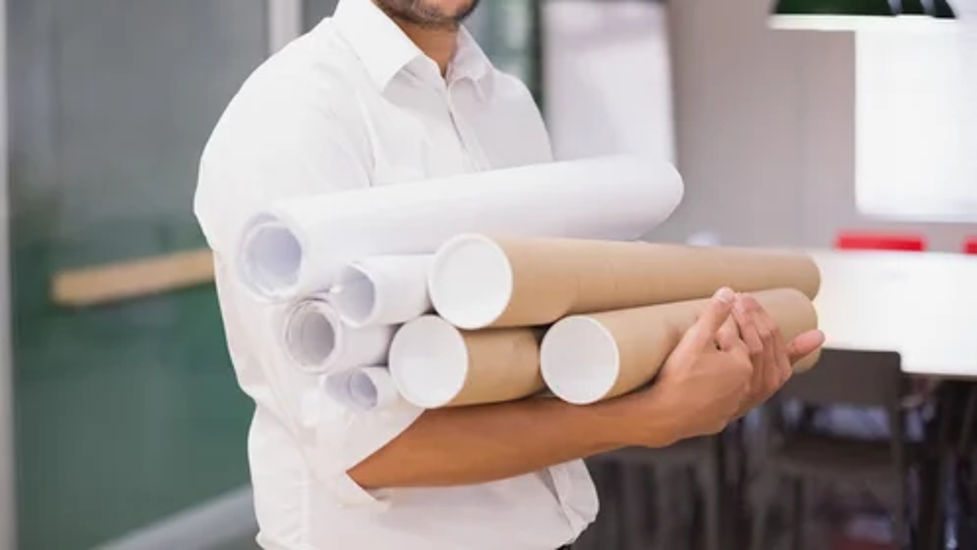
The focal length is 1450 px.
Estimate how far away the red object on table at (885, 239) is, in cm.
610.5
